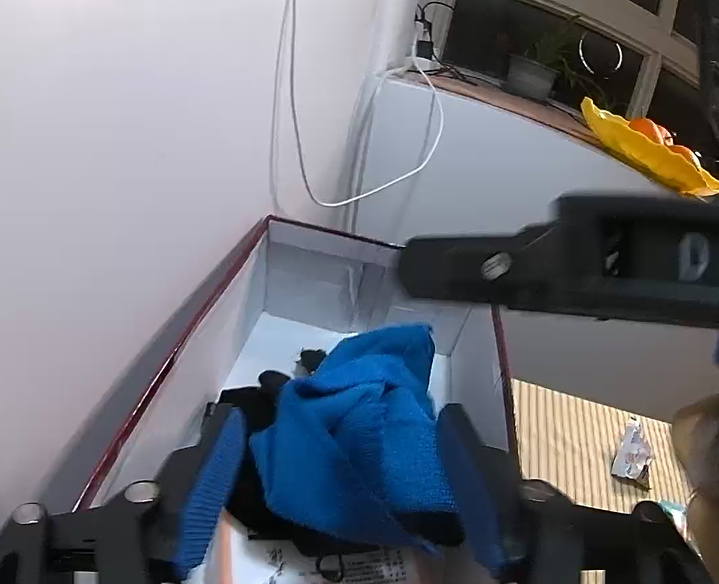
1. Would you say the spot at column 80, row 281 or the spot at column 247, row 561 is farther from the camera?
the spot at column 247, row 561
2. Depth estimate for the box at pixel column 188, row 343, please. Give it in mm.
212 mm
